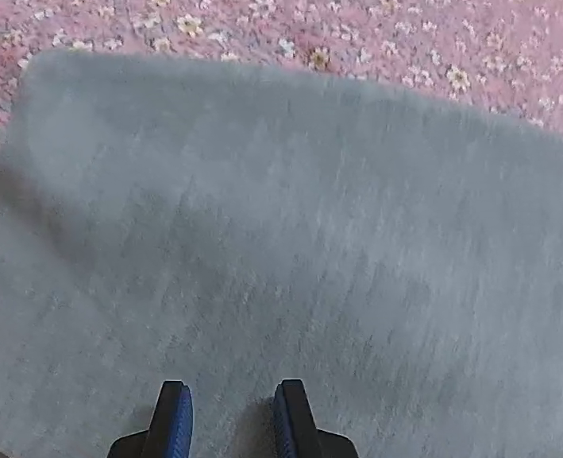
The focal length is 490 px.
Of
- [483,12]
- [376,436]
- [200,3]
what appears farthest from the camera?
[483,12]

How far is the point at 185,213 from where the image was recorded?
5.24 inches

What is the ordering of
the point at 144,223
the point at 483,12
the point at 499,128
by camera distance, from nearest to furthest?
the point at 144,223 → the point at 499,128 → the point at 483,12

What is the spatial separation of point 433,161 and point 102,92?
106 millimetres

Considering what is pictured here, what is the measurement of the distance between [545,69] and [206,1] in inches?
6.26

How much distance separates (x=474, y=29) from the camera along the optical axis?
20.7 cm

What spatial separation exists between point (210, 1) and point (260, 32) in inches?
1.08

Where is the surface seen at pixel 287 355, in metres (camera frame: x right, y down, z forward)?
(0.002, 0.031, 0.120)

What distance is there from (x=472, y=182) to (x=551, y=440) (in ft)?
0.263

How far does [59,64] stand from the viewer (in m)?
0.148

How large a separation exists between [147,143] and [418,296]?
0.089m

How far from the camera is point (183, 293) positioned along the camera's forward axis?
0.127 meters

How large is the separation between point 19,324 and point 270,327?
0.246ft

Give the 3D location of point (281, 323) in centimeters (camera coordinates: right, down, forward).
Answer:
(0.0, 2.4, 12.3)

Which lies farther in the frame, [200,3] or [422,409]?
[200,3]

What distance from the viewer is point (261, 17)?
180mm

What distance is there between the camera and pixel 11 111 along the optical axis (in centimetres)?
14.7

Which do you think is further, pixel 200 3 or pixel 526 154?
pixel 200 3

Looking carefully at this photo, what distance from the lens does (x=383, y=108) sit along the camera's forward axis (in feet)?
0.498

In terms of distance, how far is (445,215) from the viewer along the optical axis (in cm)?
14.0

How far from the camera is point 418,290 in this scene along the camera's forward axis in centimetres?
12.7

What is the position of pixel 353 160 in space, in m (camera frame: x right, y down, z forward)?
(0.022, -0.020, 0.144)
